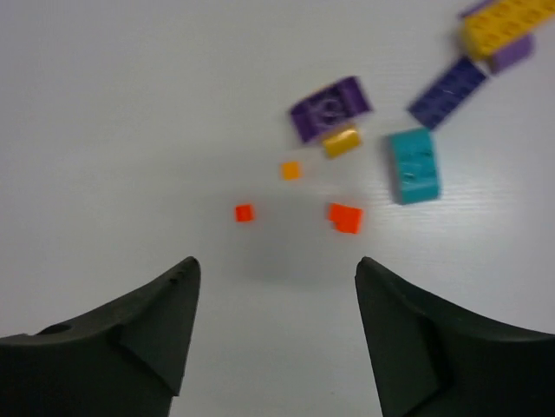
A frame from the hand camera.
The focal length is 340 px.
Q1. When you look at this photo, can you tell me which of the two, the spot at pixel (487, 165) or the long yellow brick at (503, 26), is positioned farther away from the camera that took it?
A1. The spot at pixel (487, 165) sits farther back.

Q2. Between the spot at pixel (362, 341) and the teal brick at (413, 165), which is nearer the lens?
A2. Closer: the teal brick at (413, 165)

Q3. Give me the direct distance from the dark purple brick at (448, 91) to the long yellow brick at (503, 26). Use centimeters.
A3. Estimated: 5.7 cm.

Q4. Give an estimate of the distance between the purple arch at (329, 109) and the spot at pixel (362, 341). Use centimeters.
A4. Roughly 22.2 cm.

Q5. The spot at pixel (328, 13) and the teal brick at (413, 165): distance in centimeters?
A5. The distance is about 16.4 cm.

Q6. What distance separates the spot at pixel (322, 135) from the spot at pixel (487, 165) in centimeters?
A6. About 15.5 cm.

Q7. I'd like the distance from the camera to the dark purple brick at (448, 91). Use centimeters.
A7. Maybe 29.4 cm.

Q8. Say the depth of the purple arch at (329, 109). Use centimeters.
A8. Approximately 26.6 cm.

